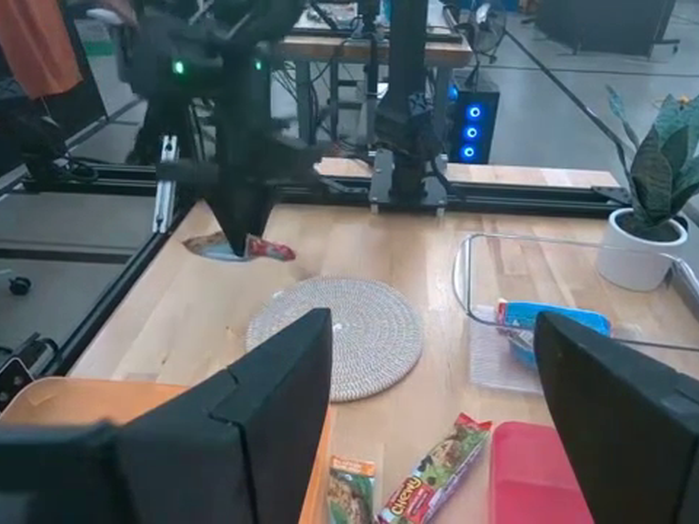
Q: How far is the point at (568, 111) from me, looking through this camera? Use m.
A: 3.37 m
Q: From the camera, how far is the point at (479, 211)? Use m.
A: 0.75 m
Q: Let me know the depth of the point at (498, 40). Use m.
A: 4.83 m
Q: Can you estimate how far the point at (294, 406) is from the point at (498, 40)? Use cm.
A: 553 cm
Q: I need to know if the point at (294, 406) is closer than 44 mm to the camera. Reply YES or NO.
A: NO
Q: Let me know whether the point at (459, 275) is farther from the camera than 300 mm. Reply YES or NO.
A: YES
